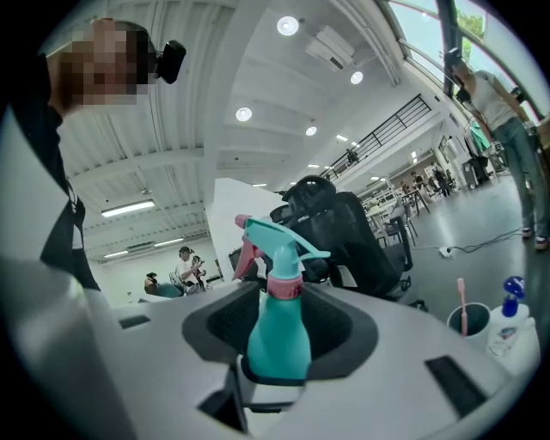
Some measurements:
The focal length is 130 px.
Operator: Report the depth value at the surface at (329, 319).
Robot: 7.1 centimeters
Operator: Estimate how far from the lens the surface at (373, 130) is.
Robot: 383.1 centimeters
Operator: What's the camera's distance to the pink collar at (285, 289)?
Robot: 9.3 centimeters
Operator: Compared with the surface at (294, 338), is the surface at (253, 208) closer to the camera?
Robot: no
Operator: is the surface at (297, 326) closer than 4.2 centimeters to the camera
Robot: no
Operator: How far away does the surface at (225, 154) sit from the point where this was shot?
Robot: 450.1 centimeters
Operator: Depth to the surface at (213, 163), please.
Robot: 188.4 centimeters
